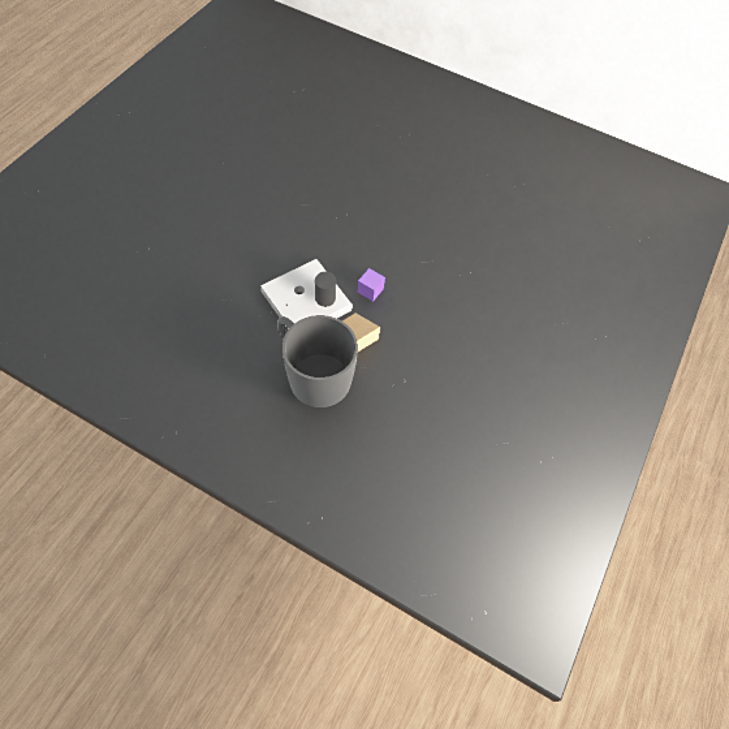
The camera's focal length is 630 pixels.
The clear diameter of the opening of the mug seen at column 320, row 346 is 8.5 cm.
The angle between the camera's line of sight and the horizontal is 61°.
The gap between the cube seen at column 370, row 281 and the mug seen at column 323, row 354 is 10.5 cm.
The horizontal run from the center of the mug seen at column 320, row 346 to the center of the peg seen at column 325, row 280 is 12.3 cm.
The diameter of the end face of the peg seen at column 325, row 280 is 2.9 cm.
